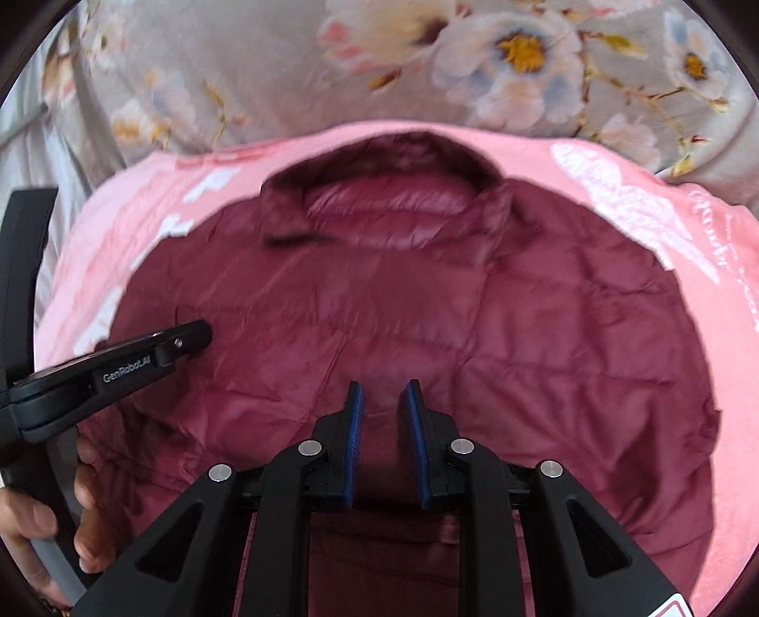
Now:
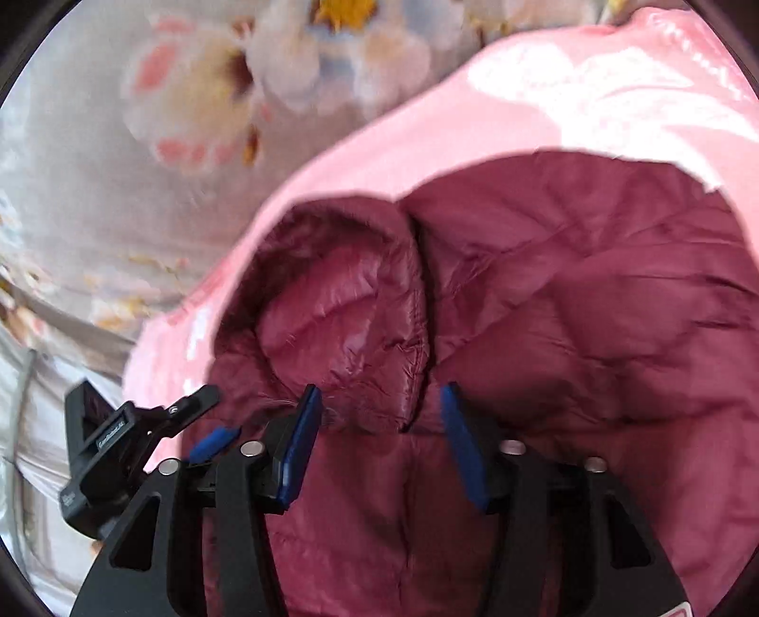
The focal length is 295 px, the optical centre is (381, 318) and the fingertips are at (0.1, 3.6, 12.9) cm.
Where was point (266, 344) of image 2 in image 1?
[319, 206]
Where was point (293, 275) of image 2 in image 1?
[376, 173]
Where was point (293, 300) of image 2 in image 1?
[366, 188]
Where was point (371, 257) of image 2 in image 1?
[455, 195]
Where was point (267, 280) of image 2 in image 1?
[352, 163]
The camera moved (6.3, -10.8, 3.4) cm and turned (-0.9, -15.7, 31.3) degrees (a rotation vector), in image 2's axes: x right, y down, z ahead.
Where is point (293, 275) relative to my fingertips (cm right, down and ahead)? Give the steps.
Same point in image 1: (376, 173)
Lens distortion: too large to triangulate
Depth by eye: about 23.2 cm
Right of the camera: about -7.1 cm
Down from the camera: about -3.5 cm
From the fingertips = (right, down, depth) - fingertips = (-7.1, -3.5, 23.2) - (0.1, 3.6, 12.9) = (-7.2, -7.1, 10.3) cm
If I closed now, would that point be between the fingertips? no
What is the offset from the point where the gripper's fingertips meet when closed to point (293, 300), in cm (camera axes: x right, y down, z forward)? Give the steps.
Same point in image 1: (366, 188)
Lens distortion: too large to triangulate
Depth by eye: about 22.8 cm
Right of the camera: about -7.0 cm
Down from the camera: about -1.4 cm
From the fingertips = (right, down, depth) - fingertips = (-7.0, -1.4, 22.8) - (0.1, 3.6, 12.9) = (-7.1, -5.0, 9.9) cm
If I closed now, would that point be between the fingertips? no
